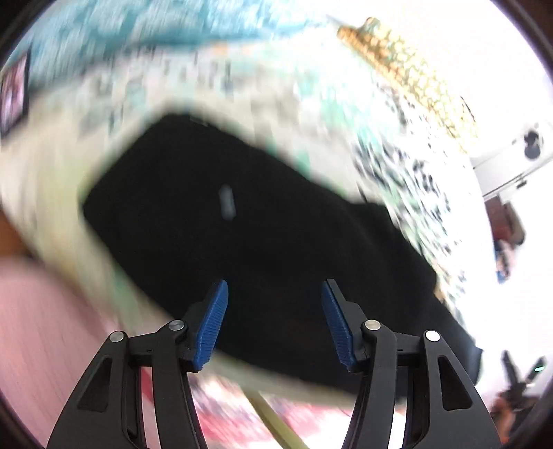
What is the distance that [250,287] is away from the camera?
183 mm

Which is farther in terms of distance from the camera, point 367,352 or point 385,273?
point 385,273

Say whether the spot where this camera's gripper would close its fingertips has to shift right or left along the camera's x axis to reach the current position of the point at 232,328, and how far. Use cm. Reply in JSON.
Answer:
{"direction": "left", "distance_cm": 3.4}

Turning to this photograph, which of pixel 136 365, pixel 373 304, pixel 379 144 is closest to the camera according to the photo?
pixel 136 365

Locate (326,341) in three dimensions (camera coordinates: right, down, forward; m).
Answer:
(0.055, 0.117, 0.194)

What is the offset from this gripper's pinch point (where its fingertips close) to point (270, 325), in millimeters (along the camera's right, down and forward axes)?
(-2, 53, 48)

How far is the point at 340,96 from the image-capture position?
431mm

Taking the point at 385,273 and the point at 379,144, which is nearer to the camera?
the point at 385,273

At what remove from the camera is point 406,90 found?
749 millimetres

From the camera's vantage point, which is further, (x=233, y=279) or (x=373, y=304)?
(x=373, y=304)

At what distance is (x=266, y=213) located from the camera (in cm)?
21.6

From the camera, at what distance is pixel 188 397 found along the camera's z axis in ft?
0.142

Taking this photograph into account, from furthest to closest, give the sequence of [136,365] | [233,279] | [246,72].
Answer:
1. [246,72]
2. [233,279]
3. [136,365]

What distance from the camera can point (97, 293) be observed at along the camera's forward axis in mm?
132

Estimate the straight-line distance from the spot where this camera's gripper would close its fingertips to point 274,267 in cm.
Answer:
6.9

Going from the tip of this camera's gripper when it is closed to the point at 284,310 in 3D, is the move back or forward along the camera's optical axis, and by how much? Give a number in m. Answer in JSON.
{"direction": "forward", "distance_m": 0.058}

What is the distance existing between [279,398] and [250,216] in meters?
0.196

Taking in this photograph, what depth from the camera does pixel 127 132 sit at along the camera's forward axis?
0.639 ft

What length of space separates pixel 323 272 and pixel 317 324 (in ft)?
0.180

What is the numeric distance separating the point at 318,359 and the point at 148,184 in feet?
0.789

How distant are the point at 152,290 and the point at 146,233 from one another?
0.047 metres

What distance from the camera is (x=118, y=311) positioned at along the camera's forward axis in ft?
0.451

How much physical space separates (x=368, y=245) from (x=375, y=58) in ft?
3.464

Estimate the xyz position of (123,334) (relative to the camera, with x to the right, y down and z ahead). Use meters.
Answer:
(-0.059, 0.042, 0.061)

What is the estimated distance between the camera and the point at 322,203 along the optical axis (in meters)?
0.246

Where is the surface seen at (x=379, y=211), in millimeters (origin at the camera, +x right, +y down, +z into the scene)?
(152, -24, 279)

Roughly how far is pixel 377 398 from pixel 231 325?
0.479 feet
